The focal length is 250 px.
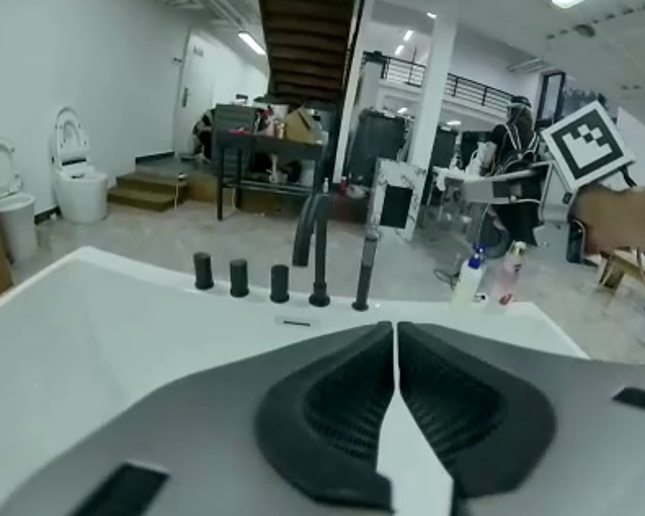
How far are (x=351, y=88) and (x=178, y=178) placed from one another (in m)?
2.330

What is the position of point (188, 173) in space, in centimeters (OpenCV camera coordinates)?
(-175.5, -99.5, 300.6)

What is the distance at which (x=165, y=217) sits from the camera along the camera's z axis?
94.45 inches

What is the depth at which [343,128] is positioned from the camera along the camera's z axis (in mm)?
2574

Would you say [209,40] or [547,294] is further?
[209,40]

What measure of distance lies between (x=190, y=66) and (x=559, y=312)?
5749mm

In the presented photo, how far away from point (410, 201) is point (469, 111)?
23.660 feet

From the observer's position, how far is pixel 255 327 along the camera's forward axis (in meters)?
0.629

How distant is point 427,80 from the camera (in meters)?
2.019

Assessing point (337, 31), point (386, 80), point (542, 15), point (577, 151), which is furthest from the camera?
point (386, 80)

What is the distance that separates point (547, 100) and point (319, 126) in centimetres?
787.3

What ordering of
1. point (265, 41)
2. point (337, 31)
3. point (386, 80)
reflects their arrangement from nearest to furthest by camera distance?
point (337, 31), point (265, 41), point (386, 80)

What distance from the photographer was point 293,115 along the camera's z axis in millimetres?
2341

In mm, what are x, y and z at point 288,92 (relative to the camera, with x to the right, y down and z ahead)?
(-757, -2912, 3892)

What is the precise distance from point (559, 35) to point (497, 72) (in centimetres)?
610.4

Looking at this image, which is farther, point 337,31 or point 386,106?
point 386,106

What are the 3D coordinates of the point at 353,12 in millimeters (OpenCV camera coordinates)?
(199, -3115, 2216)

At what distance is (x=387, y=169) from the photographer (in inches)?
82.57

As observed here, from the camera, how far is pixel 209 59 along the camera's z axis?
142.03 inches

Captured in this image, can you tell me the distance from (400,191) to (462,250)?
3.220 feet

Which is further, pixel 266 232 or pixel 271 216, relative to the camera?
pixel 271 216

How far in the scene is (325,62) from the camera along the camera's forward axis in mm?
3077

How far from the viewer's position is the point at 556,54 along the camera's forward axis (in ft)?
5.061
